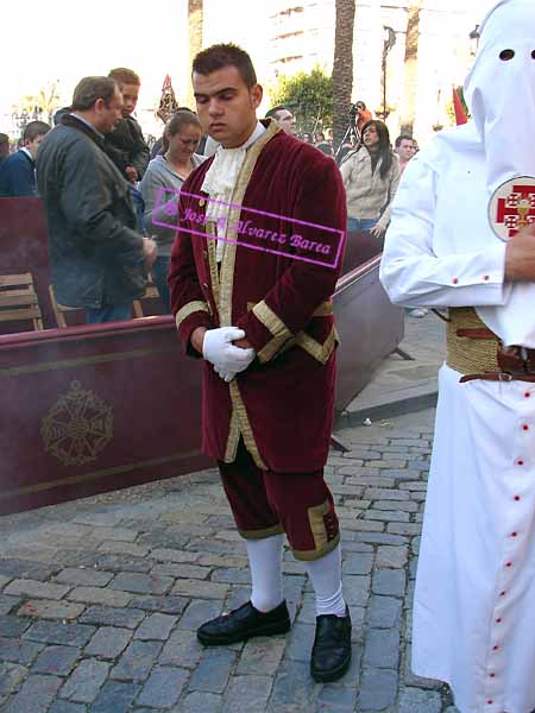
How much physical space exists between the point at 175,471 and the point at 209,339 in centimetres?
216

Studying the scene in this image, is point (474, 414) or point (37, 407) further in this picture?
point (37, 407)

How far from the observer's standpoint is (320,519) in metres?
2.53

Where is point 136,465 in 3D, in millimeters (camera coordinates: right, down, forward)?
(-722, 598, 4227)

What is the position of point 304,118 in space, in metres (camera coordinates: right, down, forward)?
(1.54, -9.81, 31.66)

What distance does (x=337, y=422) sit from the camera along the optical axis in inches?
207

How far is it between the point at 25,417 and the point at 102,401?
0.40 meters

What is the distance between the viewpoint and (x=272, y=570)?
2.77 meters

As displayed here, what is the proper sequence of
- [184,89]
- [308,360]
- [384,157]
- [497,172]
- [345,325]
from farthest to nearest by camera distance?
[184,89] > [384,157] > [345,325] > [308,360] > [497,172]

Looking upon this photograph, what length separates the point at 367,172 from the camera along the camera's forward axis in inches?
297

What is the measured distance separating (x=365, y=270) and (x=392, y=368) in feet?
3.89

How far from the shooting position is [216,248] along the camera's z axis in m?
2.45

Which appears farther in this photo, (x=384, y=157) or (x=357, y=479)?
(x=384, y=157)

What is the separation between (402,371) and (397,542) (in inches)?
120

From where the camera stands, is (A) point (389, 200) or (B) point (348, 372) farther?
(A) point (389, 200)

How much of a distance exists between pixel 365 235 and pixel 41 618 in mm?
4845

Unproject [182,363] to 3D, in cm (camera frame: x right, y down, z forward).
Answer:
(-47, 4, 429)

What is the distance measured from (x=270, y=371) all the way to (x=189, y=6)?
12.2m

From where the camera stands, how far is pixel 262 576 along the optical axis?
109 inches

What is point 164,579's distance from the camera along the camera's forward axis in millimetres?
3273

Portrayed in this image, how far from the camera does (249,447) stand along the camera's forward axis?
8.05 ft

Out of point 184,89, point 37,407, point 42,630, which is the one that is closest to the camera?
point 42,630

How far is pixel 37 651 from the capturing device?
9.11 ft
